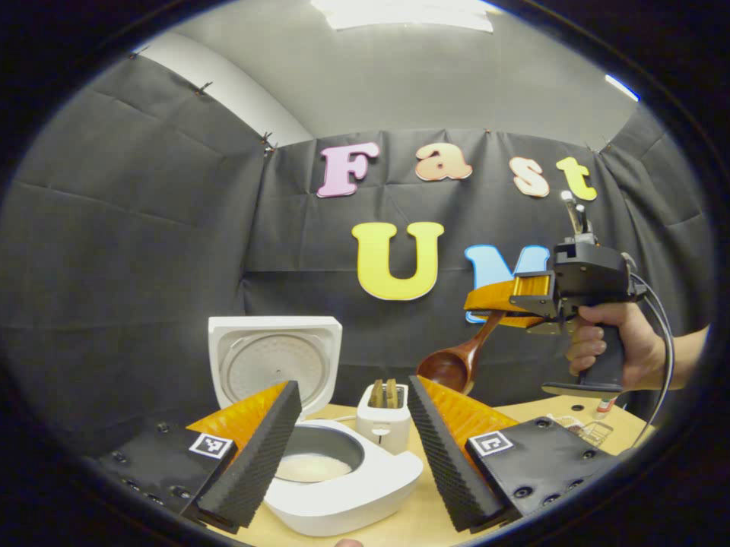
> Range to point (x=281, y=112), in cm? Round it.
198 centimetres.
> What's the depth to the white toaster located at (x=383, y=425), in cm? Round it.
That's 49 centimetres.
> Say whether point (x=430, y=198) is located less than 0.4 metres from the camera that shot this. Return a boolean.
False
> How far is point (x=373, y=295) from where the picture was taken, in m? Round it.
0.93 metres or so.
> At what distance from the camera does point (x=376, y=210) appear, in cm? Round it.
Its depth is about 100 centimetres.
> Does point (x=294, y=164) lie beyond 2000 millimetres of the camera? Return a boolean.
False
